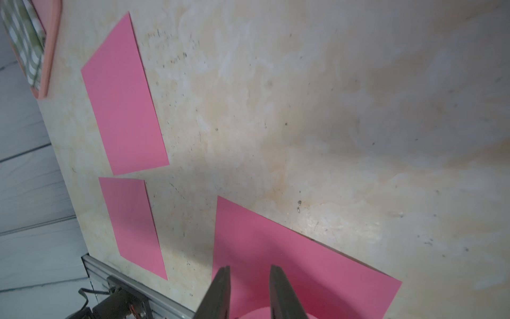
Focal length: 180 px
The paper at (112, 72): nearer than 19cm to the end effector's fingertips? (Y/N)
N

